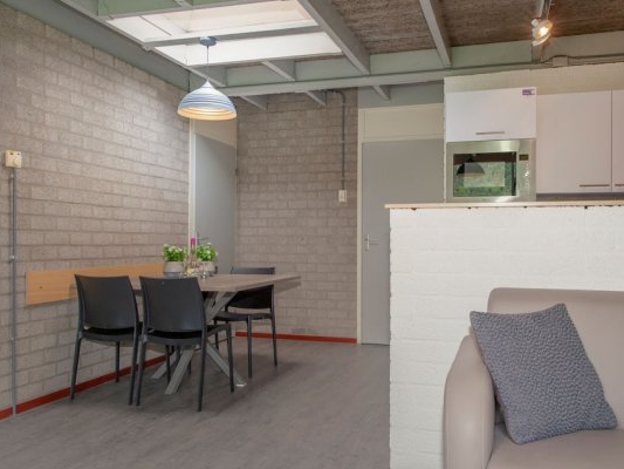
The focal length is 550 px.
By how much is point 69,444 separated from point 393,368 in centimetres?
185

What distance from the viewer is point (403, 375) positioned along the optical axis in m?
2.55

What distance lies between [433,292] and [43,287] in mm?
2687

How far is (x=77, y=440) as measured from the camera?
3.09 metres

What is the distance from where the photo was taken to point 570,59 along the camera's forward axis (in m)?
4.38

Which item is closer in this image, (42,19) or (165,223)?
(42,19)

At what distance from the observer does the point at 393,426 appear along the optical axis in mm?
2557

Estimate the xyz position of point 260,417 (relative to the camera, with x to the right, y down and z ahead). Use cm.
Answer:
(-33, 116, 346)

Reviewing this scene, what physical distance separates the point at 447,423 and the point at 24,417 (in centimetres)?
296

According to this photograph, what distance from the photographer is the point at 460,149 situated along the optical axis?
157 inches

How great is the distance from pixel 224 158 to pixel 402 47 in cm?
246

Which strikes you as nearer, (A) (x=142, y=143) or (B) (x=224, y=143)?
(A) (x=142, y=143)

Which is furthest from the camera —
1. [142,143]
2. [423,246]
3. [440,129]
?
[440,129]

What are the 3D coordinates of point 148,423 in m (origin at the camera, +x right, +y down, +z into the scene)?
(-1.00, 1.16, 3.36)

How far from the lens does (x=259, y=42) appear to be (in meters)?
4.50

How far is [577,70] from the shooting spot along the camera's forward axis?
417 centimetres

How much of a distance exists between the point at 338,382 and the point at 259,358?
1.15 m

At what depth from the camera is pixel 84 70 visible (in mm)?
4153

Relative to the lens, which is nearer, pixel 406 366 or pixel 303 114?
pixel 406 366

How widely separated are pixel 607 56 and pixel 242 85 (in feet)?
10.6

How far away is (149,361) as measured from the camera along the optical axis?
4902 millimetres

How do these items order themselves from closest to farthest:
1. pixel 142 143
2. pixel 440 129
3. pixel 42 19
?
pixel 42 19
pixel 142 143
pixel 440 129

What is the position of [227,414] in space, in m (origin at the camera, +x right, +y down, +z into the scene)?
(-0.54, 1.16, 3.53)
